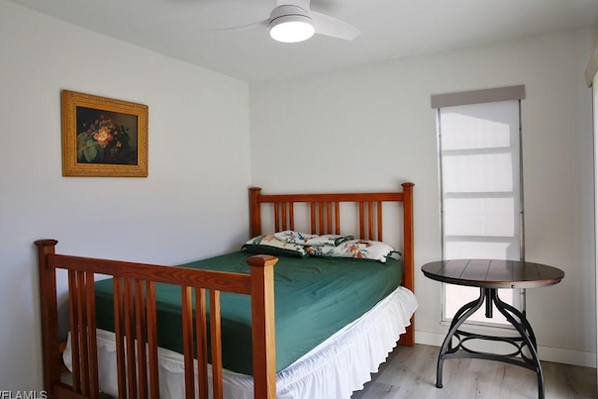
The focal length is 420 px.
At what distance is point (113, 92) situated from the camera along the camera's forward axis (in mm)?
2796

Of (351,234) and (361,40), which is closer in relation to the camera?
(361,40)

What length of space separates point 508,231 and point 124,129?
2.84 m

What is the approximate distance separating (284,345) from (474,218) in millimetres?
2028

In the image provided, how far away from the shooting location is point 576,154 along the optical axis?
2830 mm

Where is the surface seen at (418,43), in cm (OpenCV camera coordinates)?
(87, -115, 304)

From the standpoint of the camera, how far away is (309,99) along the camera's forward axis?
3.80 metres

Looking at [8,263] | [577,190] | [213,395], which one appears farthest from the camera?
[577,190]

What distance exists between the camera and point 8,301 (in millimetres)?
2237

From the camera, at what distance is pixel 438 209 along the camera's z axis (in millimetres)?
3266

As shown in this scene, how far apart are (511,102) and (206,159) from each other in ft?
8.00

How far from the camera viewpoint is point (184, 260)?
133 inches

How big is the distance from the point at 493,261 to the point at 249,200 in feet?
7.38

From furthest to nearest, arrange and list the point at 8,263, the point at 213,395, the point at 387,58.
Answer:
the point at 387,58 > the point at 8,263 > the point at 213,395

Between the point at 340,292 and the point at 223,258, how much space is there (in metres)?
1.33

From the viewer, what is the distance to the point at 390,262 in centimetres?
315

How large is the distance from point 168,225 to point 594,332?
3.10 metres

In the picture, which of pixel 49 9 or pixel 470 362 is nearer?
pixel 49 9

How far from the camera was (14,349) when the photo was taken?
227 cm

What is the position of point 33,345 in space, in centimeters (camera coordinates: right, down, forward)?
(-151, 83, 235)

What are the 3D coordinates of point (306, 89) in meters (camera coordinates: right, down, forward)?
(0.07, -1.01, 3.81)

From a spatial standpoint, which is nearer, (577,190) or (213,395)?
(213,395)

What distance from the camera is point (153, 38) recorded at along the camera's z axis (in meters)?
2.83
